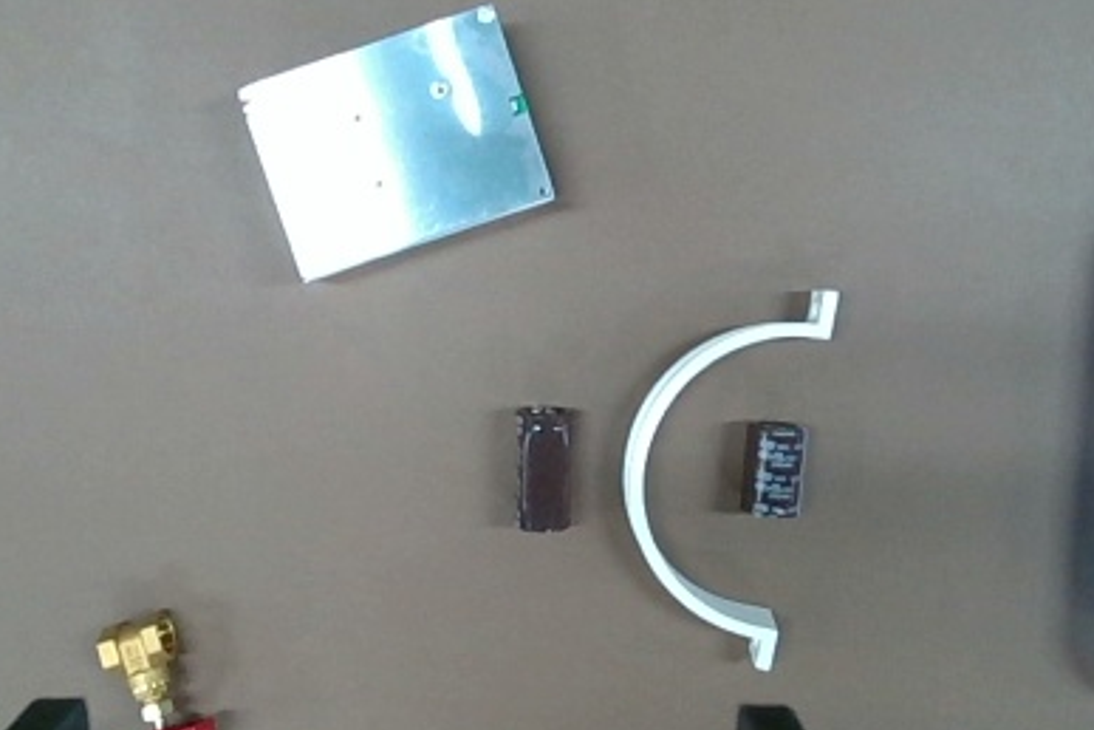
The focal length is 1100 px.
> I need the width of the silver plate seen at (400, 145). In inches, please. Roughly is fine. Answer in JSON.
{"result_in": 5}
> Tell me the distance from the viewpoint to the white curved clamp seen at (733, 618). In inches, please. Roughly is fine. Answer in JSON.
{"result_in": 22}
